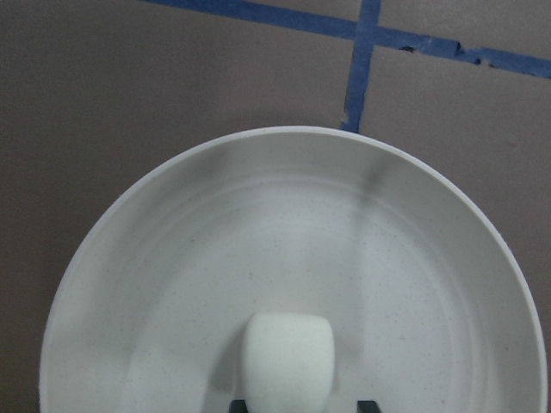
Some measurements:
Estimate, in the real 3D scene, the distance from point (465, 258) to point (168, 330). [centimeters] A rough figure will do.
Straight line: 14cm.
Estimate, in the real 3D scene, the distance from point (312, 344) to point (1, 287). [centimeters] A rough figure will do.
Straight line: 14cm.
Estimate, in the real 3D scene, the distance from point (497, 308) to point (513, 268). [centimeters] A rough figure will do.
Straight line: 2cm.
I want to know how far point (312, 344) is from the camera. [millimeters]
Point (312, 344) sits about 155mm away.
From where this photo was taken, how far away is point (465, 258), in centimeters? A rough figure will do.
18cm.
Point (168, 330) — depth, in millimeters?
Depth: 179mm.
